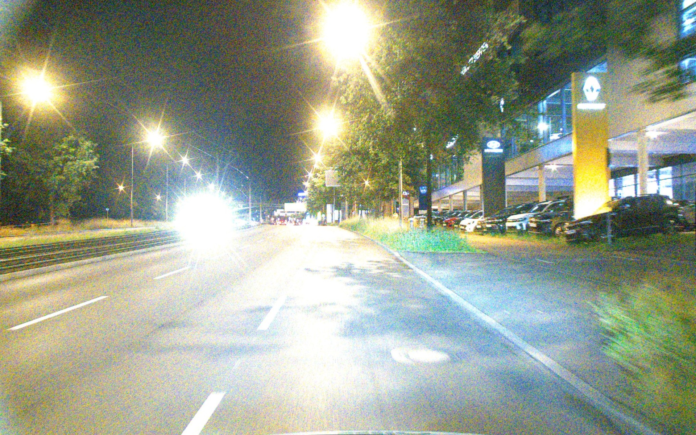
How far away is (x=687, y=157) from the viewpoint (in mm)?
37506

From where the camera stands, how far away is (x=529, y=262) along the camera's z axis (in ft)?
52.0

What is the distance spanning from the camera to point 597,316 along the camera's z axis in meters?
8.10

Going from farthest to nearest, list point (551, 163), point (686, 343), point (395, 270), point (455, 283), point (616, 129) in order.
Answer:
point (551, 163)
point (616, 129)
point (395, 270)
point (455, 283)
point (686, 343)

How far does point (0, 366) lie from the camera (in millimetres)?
5912

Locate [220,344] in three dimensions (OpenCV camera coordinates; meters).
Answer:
(-1.56, 1.46, 6.84)

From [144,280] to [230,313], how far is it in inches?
201

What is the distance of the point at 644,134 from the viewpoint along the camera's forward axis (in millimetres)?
26876

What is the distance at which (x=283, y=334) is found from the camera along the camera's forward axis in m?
7.51

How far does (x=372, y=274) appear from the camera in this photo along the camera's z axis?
1509 cm

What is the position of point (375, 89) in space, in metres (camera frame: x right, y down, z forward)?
(0.92, -4.93, 24.36)

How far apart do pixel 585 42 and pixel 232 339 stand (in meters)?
5.21

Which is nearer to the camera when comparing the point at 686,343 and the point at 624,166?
the point at 686,343

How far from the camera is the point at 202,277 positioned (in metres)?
14.3

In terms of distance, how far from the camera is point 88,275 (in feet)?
46.3

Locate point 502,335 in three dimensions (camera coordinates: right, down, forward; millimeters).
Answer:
(1904, 1484, 7476)

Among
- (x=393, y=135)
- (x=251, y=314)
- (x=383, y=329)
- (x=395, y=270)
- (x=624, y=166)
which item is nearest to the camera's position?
(x=383, y=329)

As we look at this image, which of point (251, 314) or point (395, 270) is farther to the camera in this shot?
point (395, 270)

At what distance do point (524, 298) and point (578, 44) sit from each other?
471 cm

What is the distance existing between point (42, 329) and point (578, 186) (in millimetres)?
20941

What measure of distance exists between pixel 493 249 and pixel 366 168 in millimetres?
25332

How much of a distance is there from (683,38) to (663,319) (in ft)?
9.01

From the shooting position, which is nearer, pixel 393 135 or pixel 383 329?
pixel 383 329
